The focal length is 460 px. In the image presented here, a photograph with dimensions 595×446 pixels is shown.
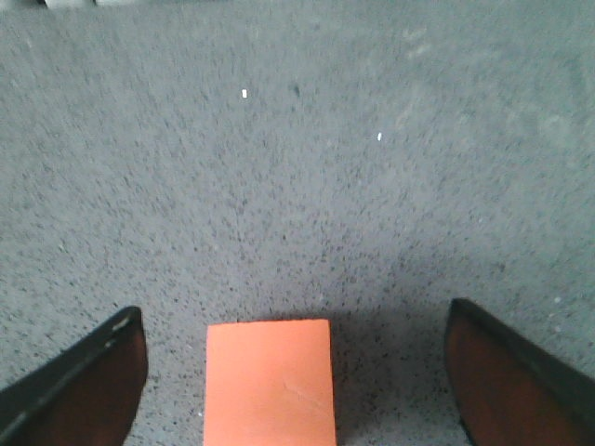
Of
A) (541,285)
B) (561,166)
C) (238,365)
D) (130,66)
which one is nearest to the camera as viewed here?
(238,365)

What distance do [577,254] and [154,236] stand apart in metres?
0.283

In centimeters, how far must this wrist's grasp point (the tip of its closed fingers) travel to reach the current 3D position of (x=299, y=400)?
10.7

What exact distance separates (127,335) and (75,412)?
0.072 ft

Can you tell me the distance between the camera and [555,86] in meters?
0.368

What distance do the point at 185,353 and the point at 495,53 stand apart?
1.107ft

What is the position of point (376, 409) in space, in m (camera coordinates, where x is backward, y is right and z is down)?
(-0.264, 0.047, 0.113)

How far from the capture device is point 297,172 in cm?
33.7

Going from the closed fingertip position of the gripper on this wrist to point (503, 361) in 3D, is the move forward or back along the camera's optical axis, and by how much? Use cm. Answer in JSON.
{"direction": "back", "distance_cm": 2.8}

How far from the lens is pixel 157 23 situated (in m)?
0.411

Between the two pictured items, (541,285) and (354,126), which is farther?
(354,126)

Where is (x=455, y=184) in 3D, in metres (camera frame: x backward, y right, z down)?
(-0.330, 0.116, -0.020)

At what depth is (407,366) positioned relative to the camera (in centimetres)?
27.4

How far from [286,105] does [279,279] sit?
14.5 centimetres

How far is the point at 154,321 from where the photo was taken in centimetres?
28.9

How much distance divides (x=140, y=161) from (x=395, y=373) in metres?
0.231

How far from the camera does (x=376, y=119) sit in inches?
14.07

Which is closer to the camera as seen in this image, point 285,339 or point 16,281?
point 285,339

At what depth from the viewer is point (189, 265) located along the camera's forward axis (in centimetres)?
30.6

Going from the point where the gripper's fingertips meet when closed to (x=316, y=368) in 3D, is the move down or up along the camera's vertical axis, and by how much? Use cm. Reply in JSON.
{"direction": "down", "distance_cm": 4.1}

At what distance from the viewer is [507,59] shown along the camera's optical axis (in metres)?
0.383

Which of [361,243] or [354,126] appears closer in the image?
[361,243]

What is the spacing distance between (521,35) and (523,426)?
0.396 metres

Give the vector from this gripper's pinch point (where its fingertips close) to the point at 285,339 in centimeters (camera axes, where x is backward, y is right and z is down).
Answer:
(-10.5, -0.7, 3.0)

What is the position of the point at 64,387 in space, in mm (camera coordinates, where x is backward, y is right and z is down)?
(-78, -39, 30)

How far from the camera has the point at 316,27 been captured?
40.5 centimetres

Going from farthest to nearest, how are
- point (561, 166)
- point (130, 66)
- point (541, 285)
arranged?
point (130, 66) → point (561, 166) → point (541, 285)
